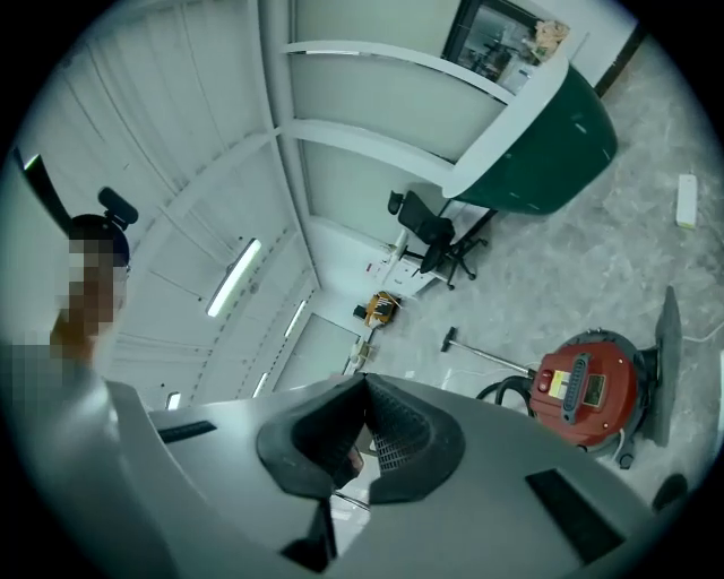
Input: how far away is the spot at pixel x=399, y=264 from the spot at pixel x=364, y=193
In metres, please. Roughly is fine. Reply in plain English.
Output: The actual distance between the spot at pixel x=364, y=193 and the spot at pixel x=399, y=264 is close to 1.1 m.
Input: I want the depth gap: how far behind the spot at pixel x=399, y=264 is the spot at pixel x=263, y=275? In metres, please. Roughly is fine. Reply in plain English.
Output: With the spot at pixel x=399, y=264 set to zero depth, the spot at pixel x=263, y=275 sits at 0.4 m.
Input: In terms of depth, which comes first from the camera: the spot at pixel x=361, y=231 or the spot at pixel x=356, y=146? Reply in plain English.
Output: Of the two, the spot at pixel x=361, y=231 and the spot at pixel x=356, y=146, the one nearest the camera is the spot at pixel x=356, y=146.
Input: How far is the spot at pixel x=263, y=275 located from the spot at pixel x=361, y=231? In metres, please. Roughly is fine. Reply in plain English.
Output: The actual distance between the spot at pixel x=263, y=275 and the spot at pixel x=361, y=231 is close to 2.0 m.
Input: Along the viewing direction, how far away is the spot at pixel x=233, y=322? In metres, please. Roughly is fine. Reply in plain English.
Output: The spot at pixel x=233, y=322 lies at roughly 2.5 m from the camera.
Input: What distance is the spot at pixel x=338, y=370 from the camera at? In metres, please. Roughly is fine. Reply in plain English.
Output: Along the camera's viewing axis, the spot at pixel x=338, y=370 is 5.9 m out.
